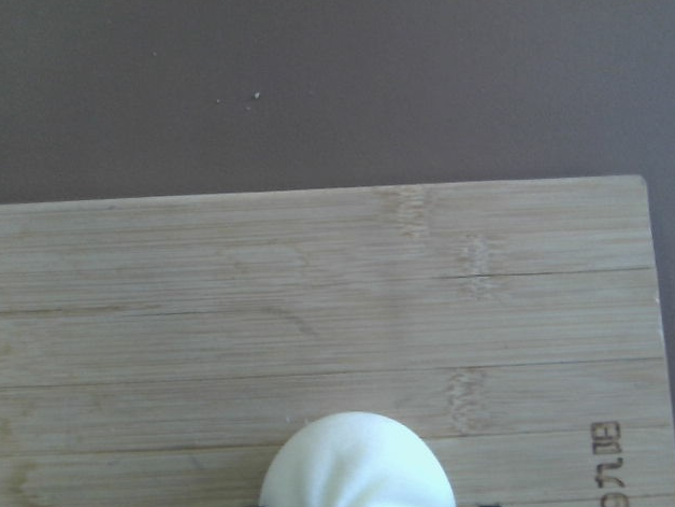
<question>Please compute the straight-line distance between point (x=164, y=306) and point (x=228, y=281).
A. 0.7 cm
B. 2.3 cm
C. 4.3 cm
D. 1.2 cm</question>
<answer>B.</answer>
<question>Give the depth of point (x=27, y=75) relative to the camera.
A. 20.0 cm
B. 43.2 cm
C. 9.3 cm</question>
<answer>A.</answer>
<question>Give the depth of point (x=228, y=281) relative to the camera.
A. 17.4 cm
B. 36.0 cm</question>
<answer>A.</answer>
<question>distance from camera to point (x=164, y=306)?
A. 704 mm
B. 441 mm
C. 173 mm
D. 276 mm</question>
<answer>C.</answer>
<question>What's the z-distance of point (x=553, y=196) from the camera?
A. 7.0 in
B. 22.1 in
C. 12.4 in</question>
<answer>A.</answer>
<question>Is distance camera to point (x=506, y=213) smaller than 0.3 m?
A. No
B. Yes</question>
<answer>B.</answer>
